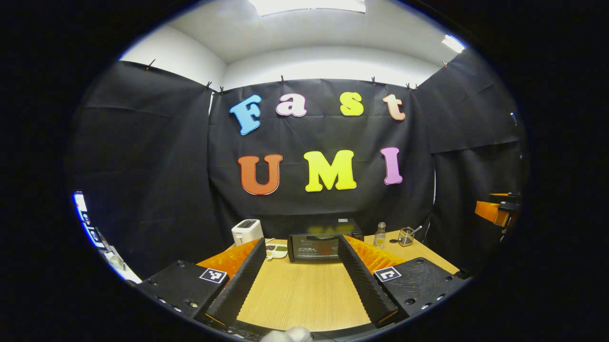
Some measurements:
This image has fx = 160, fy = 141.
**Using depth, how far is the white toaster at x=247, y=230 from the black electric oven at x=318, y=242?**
~14.1 inches

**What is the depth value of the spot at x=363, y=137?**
~36.4 inches

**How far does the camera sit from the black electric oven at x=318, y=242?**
~22.2 inches

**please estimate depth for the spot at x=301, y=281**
~17.7 inches

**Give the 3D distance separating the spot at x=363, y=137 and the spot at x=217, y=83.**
~53.9 inches

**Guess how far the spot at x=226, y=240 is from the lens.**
~37.1 inches

